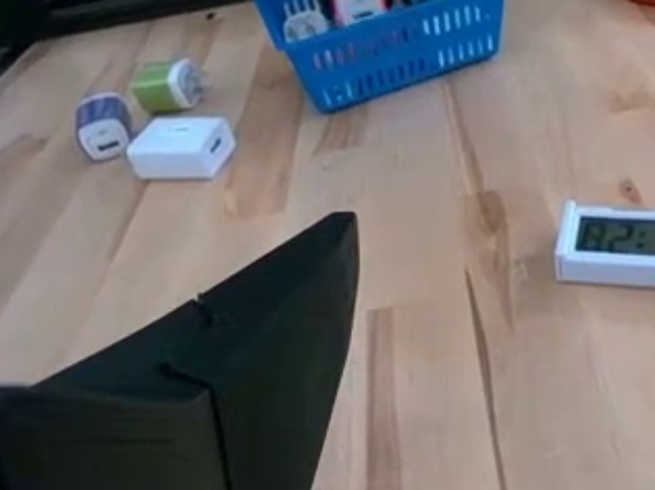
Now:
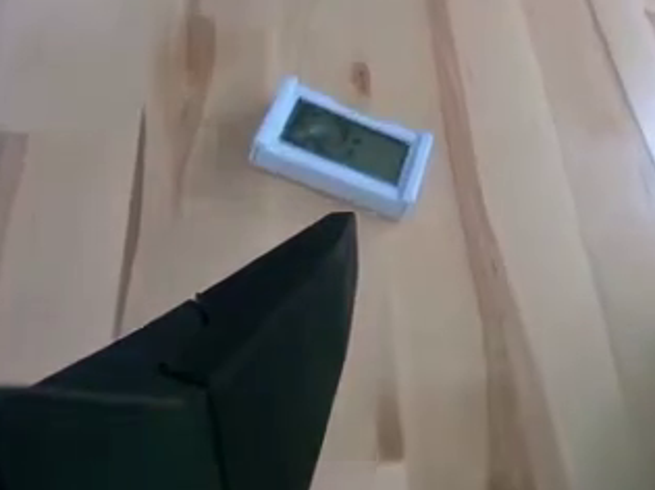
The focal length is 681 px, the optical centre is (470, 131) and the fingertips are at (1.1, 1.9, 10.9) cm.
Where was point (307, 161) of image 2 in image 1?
[605, 259]
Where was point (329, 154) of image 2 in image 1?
[621, 250]
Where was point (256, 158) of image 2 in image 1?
[562, 273]
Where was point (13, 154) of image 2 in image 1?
[384, 322]
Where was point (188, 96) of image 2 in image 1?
[495, 248]
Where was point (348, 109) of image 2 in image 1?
[624, 211]
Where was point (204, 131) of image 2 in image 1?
[515, 269]
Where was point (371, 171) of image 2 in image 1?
out of view
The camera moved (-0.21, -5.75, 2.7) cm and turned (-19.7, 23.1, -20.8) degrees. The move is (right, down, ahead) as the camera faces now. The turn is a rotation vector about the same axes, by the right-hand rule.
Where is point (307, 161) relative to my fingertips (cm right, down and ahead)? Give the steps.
Same point in image 1: (605, 259)
Lens distortion: small
With the camera's turn undone = (605, 259) rotated by (19.7, -23.1, 20.8) degrees = (319, 13)
Disparity in y = 13 - 161 = -148 px
Pixels from centre = 13 - 131 = -118 px
Depth = (focal length · move down - pixels from centre · move ahead) / disparity = (681 · (-5.75) - (-118) · 2.7) / (-148) = (-3915.75 - (-318.6)) / (-148) = -3597.15 / (-148) = 24.3 cm
Right of the camera = (x - centre x) · depth / focal length = (307 - 470) · 24.3 / 681 = -5.8 cm
Down from the camera = (y - centre y) · depth / focal length = (161 - 131) · 24.3 / 681 = 1.1 cm
Offset = (right, down, depth) - fingertips = (-5.8, 1.1, 24.3) - (1.1, 1.9, 10.9) = (-6.9, -0.8, 13.4) cm
Between the fingers? no
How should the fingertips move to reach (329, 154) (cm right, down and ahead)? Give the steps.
Same point in image 1: (621, 250)
Lens distortion: small
With the camera's turn undone = (621, 250) rotated by (19.7, -23.1, 20.8) degrees = (337, 11)
Disparity in y = 11 - 154 = -143 px
Pixels from centre = 11 - 131 = -120 px
Depth = (focal length · move down - pixels from centre · move ahead) / disparity = (681 · (-5.75) - (-120) · 2.7) / (-143) = (-3915.75 - (-324)) / (-143) = -3591.75 / (-143) = 25.1 cm
Right of the camera = (x - centre x) · depth / focal length = (329 - 470) · 25.1 / 681 = -5.2 cm
Down from the camera = (y - centre y) · depth / focal length = (154 - 131) · 25.1 / 681 = 0.8 cm
Offset = (right, down, depth) - fingertips = (-5.2, 0.8, 25.1) - (1.1, 1.9, 10.9) = (-6.3, -1.1, 14.2) cm
Between the fingers? no
